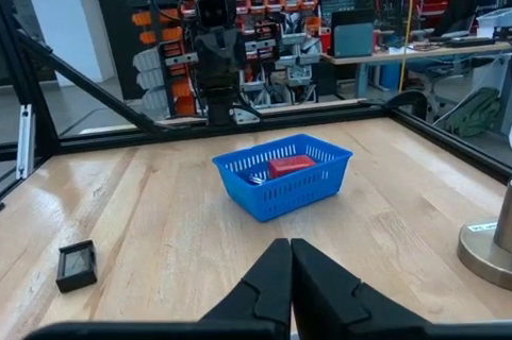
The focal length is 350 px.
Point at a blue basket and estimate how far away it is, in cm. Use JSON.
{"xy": [268, 200], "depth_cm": 40.0}
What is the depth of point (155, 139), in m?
0.715
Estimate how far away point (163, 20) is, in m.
2.249
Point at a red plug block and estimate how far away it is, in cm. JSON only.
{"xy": [290, 163], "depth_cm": 45.3}
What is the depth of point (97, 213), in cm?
47.0
